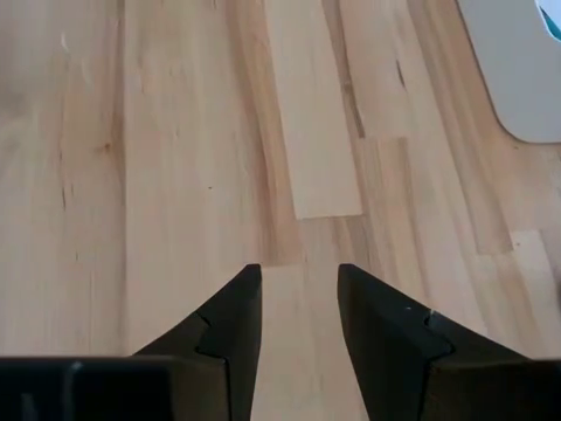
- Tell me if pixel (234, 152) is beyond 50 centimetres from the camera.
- No.
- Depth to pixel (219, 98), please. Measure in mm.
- 235 millimetres.
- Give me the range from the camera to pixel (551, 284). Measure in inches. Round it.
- 9 inches.
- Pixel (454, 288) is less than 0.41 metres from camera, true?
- Yes.
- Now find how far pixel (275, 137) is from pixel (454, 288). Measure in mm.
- 139 millimetres.
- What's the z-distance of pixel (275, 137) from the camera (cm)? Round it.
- 23 centimetres.
